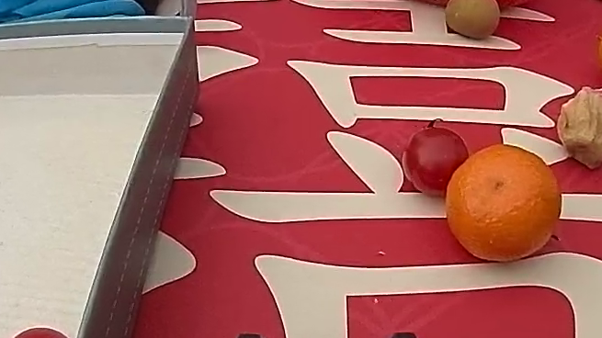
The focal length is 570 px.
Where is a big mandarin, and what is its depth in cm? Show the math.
Pixel: (503, 198)
Edges: (504, 144), (504, 261)
Size in the image = 261 − 144 = 117 px
Actual size ≈ 3.5 cm
Distance from the camera = focal length × actual size ÷ size in the image = 570 × 3.5 ÷ 117 = 17.1 cm
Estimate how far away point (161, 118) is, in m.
0.167
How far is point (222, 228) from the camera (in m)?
0.181
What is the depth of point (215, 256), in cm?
17.3
